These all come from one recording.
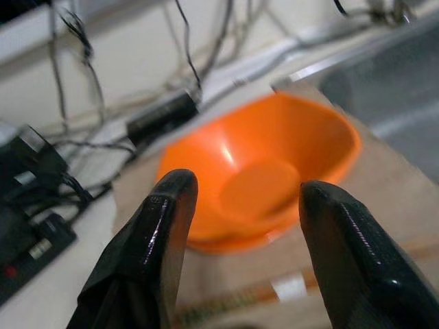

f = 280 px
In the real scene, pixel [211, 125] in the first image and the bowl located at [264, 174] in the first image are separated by 0.09 m, point to point.
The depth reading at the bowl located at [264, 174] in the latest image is 0.31 m.
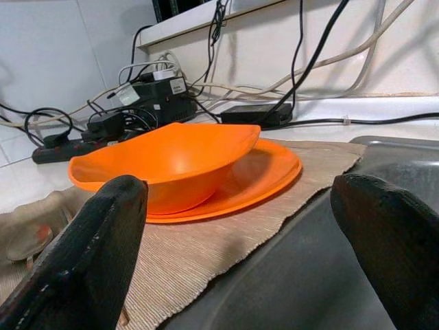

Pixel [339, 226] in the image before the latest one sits 0.07 m from the camera.
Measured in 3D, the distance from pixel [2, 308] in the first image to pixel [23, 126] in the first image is 0.29 m.
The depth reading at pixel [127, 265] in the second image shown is 0.08 m.
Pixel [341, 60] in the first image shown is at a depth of 0.47 m.
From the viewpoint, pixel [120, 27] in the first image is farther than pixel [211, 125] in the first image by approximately 0.10 m.
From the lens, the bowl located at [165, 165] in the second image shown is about 0.35 m away.
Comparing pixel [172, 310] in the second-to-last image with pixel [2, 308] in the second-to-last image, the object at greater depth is pixel [2, 308] in the second-to-last image.
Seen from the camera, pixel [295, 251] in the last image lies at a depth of 0.23 m.
